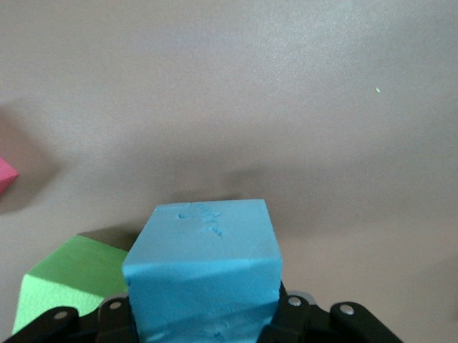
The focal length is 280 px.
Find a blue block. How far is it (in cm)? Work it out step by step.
Pixel: (202, 264)
Edges: (123, 271), (280, 271)
Apparent span = 280 − 123 = 157 px
Physical span ≈ 6.0 cm
Distance = focal length × physical span / apparent span = 280 × 6.0 / 157 = 10.7 cm
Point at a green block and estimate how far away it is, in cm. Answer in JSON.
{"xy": [81, 273], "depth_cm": 18.9}
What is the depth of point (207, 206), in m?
0.154
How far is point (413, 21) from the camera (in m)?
0.181
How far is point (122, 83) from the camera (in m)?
0.197
